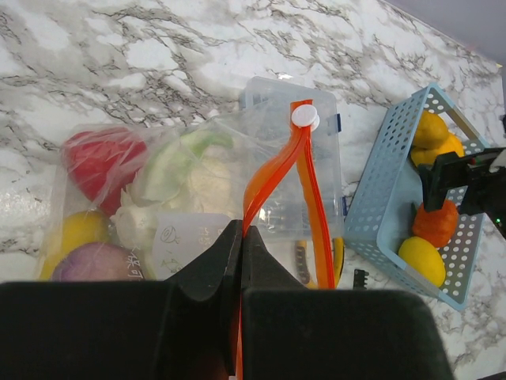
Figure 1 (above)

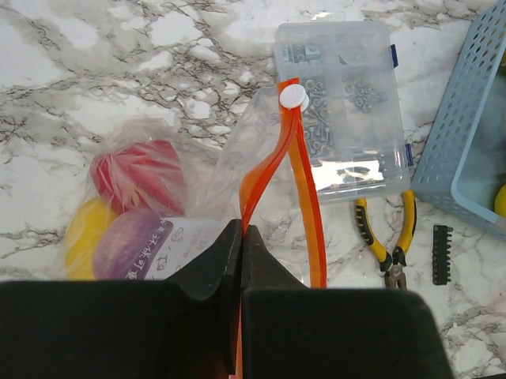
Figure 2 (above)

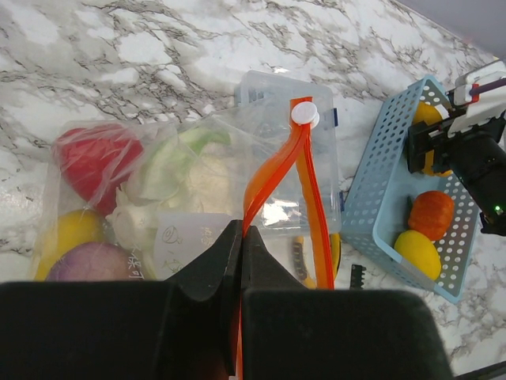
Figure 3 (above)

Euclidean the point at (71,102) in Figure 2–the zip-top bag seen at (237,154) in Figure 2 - 0.189 metres
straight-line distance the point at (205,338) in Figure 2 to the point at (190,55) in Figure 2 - 0.363 metres
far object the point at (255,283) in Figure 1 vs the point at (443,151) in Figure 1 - The point at (443,151) in Figure 1
